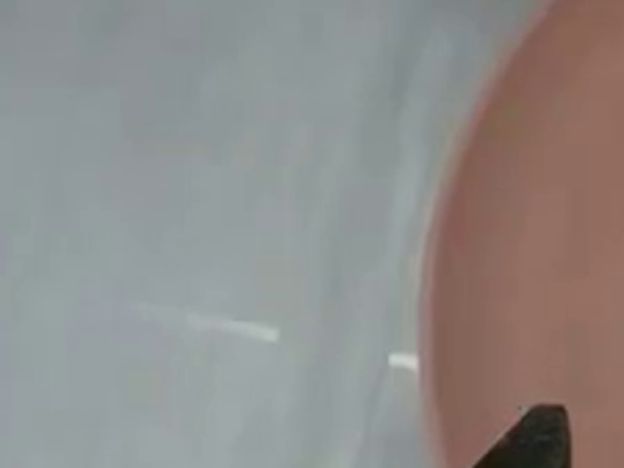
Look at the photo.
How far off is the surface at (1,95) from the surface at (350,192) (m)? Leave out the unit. 0.084
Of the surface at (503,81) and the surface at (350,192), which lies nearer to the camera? surface at (503,81)
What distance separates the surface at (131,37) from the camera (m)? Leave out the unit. 0.222
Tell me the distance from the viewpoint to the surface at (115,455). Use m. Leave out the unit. 0.206
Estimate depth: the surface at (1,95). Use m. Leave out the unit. 0.228
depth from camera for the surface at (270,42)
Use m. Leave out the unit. 0.213
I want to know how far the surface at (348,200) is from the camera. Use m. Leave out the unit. 0.202
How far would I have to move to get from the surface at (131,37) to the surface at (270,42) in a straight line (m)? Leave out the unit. 0.032
